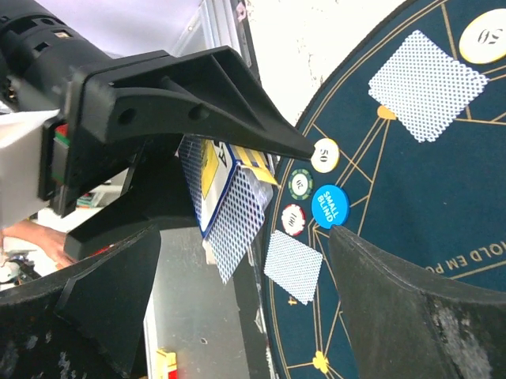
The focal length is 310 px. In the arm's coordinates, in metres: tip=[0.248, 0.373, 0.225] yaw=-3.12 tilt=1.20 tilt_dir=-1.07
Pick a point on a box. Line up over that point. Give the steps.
Box: at (225, 189)
Where the gripper would land: (247, 232)
Gap right in the picture ≈ -0.013 m
Gap up in the picture ≈ 0.021 m
Picture right, in the arm's axes = (cos(yaw), sin(yaw)) = (cos(-3.12), sin(-3.12)) = (-1.000, -0.022)
Picture up, in the arm's axes = (-sin(yaw), cos(yaw)) = (0.022, -1.000)
Move = gap right * picture right + gap up * picture up = -0.013 * (-1.000, -0.022) + 0.021 * (0.022, -1.000) = (0.013, -0.021) m
Goal = tip + move = (0.248, 0.373) + (0.013, -0.021) = (0.261, 0.352) m
Distance to move = sqrt(0.013^2 + (-0.021)^2) = 0.025 m
Lined up before moving (within 0.02 m)? 0.025 >= 0.02, so no
